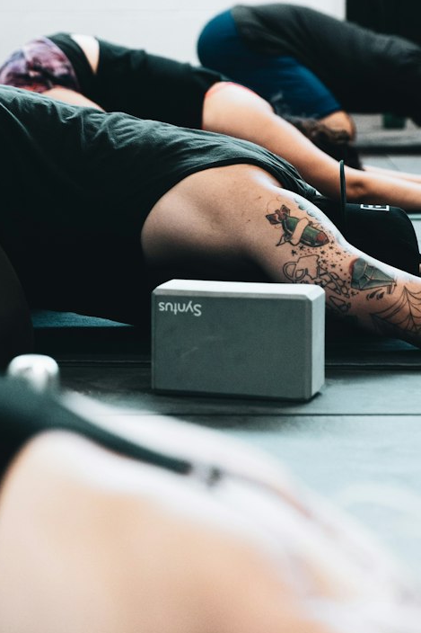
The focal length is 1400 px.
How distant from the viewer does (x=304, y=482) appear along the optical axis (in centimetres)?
197

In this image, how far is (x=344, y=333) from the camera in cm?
283

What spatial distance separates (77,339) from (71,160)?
483mm

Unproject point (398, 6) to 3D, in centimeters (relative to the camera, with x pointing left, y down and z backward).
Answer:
(-94, -154, -700)

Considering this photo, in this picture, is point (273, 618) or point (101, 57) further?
point (101, 57)

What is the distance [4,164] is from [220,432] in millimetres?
647

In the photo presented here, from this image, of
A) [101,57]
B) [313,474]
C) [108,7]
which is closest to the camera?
[313,474]

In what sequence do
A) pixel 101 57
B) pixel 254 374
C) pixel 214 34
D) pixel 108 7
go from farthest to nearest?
pixel 108 7 → pixel 214 34 → pixel 101 57 → pixel 254 374

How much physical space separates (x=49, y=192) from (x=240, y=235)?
0.35 meters

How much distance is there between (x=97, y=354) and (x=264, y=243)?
1.45 ft

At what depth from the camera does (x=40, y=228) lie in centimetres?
249

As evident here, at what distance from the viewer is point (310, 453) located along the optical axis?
2106mm

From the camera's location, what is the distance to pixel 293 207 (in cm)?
248

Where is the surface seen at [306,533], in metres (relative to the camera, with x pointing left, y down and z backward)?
(-0.06, 0.14, -0.94)

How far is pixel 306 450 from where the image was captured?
212 cm

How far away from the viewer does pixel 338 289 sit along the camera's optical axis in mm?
2562

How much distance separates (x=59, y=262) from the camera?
2552mm

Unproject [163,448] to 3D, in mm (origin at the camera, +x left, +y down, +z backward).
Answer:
(32, 90, -963)

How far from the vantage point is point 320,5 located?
273 inches

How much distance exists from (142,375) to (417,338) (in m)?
0.54

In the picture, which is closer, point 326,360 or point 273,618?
point 273,618

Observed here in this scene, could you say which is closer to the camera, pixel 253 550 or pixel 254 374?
pixel 253 550

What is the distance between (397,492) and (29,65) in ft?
5.82
